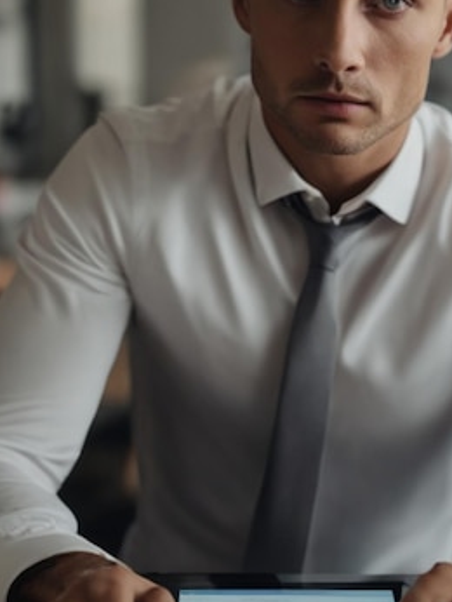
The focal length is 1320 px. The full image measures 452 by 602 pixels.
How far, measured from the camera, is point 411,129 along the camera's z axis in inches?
63.8

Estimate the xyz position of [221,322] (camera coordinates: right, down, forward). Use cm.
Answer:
(-1, 3, 157)

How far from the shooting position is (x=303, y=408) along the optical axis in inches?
58.5

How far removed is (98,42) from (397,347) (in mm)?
4578

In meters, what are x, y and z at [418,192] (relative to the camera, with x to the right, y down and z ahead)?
(0.23, -0.13, 1.60)

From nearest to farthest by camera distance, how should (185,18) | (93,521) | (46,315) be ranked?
1. (46,315)
2. (93,521)
3. (185,18)

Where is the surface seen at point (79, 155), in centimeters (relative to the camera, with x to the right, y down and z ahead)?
(-18, -18, 162)

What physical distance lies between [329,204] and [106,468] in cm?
142

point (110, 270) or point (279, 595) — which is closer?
point (279, 595)

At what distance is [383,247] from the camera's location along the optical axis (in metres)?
1.58

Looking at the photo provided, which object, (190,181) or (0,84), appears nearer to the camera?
(190,181)

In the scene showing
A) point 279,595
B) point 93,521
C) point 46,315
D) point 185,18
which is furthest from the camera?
point 185,18

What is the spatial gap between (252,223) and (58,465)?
1.22ft

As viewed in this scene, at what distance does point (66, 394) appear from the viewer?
145 centimetres

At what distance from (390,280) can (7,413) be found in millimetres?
473

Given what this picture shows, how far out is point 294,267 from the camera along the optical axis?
1.57m

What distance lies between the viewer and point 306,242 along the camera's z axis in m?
1.58

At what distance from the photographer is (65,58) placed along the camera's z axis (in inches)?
233

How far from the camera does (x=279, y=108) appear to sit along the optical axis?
1463mm

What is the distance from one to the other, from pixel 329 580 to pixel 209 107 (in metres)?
0.82

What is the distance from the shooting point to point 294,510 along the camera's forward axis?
1501mm

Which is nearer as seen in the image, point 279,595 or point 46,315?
point 279,595

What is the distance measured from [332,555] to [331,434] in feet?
0.51
